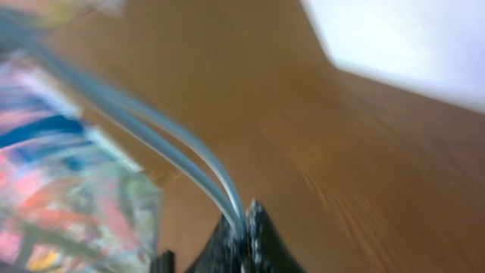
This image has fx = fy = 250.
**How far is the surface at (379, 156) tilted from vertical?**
90 deg

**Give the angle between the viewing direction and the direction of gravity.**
60 deg

